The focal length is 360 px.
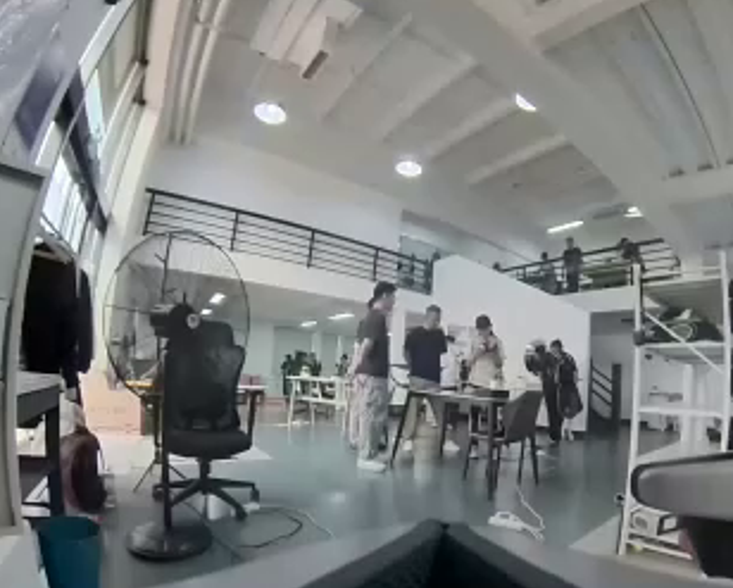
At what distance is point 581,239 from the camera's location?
19.786ft

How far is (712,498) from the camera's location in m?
0.116

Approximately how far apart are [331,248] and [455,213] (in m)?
2.444

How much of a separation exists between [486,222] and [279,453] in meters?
5.520

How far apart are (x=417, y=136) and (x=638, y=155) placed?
174.15 inches

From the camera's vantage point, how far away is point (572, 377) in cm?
419.6

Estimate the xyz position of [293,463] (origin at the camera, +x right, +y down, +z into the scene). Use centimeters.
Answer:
(-68.3, 146.8, 297.6)

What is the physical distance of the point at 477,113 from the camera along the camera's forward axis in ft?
16.696

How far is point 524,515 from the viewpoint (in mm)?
1876

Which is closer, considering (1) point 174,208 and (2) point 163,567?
(2) point 163,567

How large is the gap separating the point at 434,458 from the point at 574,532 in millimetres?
1926

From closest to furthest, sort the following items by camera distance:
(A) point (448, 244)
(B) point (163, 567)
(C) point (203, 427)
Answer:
1. (B) point (163, 567)
2. (C) point (203, 427)
3. (A) point (448, 244)

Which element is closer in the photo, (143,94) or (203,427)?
(203,427)

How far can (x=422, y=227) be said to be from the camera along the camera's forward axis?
714.3 centimetres

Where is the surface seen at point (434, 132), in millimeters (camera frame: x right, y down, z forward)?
(1045, -2713, 5767)

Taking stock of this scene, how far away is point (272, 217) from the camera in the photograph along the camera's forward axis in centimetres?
634.7

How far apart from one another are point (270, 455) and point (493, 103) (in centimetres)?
534.4

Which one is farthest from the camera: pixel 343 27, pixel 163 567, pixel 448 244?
pixel 448 244

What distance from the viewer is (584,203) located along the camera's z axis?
19.552ft

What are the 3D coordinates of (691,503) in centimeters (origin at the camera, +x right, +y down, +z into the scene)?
(17.5, 11.1, 12.4)

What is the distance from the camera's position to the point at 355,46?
4452 millimetres

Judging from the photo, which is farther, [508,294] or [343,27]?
[508,294]

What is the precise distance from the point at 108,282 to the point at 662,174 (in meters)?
5.922
